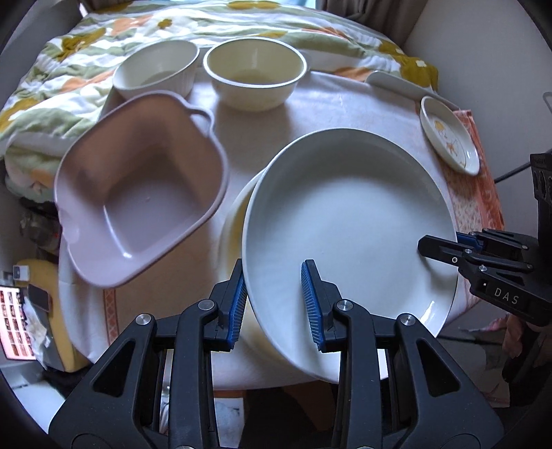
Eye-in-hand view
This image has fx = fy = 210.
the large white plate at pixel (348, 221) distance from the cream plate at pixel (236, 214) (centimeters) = 8.3
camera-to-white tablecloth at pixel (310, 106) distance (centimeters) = 25.0
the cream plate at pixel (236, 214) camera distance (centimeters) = 15.8
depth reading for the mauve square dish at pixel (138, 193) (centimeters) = 17.8
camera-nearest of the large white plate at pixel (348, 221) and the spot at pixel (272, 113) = large white plate at pixel (348, 221)
